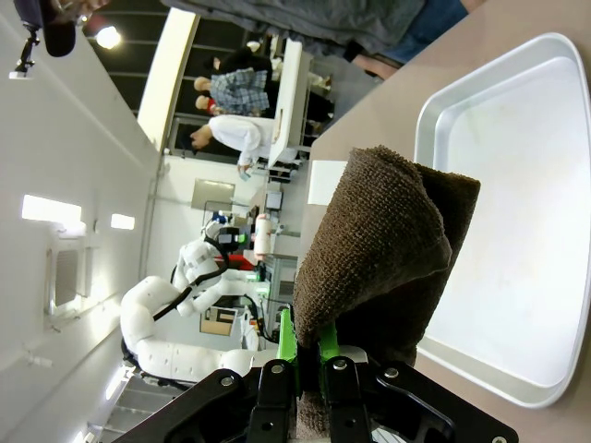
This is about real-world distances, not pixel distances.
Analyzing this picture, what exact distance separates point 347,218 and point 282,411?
68 millimetres

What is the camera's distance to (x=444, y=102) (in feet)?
1.411

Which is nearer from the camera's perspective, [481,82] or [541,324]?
[541,324]

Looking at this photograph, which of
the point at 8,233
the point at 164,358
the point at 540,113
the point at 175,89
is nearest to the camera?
the point at 540,113

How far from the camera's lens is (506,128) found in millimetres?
320

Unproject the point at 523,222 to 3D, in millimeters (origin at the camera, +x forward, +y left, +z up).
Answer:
(290, -232, 5)

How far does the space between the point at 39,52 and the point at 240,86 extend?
90.26 inches

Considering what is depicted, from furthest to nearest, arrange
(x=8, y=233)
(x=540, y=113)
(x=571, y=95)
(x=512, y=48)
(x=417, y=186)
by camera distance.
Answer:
(x=8, y=233) → (x=512, y=48) → (x=540, y=113) → (x=571, y=95) → (x=417, y=186)

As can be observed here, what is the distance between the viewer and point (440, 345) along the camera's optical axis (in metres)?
0.386

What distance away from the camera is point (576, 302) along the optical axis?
211 millimetres

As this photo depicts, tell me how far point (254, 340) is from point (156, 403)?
98.49 inches

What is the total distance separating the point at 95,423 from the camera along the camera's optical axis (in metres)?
2.889

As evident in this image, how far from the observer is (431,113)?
456mm

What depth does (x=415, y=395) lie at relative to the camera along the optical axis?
8.9 cm

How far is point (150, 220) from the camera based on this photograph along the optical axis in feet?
18.052

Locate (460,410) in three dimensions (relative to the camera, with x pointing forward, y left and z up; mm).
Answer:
(79, -47, -53)

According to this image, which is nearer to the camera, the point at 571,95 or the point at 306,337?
the point at 306,337

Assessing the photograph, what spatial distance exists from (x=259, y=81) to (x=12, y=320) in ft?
11.102

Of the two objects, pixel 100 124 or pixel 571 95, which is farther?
pixel 100 124

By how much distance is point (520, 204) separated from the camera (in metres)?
0.296

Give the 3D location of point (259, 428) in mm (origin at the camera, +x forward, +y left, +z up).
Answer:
(79, 10, -54)

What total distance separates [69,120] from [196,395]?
126.28 inches

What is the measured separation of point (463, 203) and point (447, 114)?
0.372 metres
